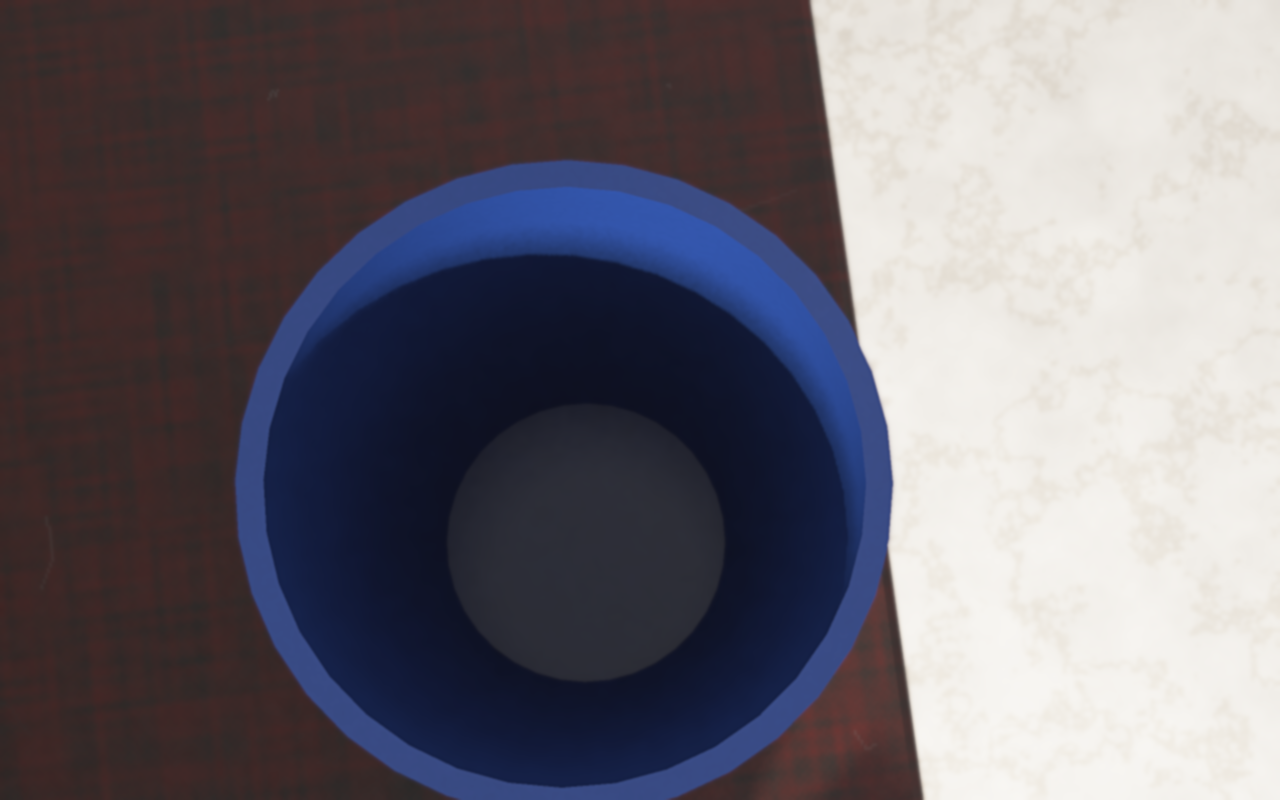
Prompt: Camera-to-point (486,234) range? Give it in inches.
Response: 9.3 inches.

Prompt: The cup near (564,486) or point (299,664): which one is nearer the camera?
Response: Point (299,664).

Prompt: I need to know if point (878,19) is closer than 30 inches to the camera. Return a boolean.
Response: False

Prompt: what is distance of point (285,309) to the camera
Give it in inches.
Response: 13.0 inches.

Prompt: Work out how far point (417,5) is from the camera's viewpoint. Give it in inches.
Response: 13.3 inches.

Prompt: I'd like the distance from the camera to point (506,452). Give it in inches.
Response: 12.7 inches.

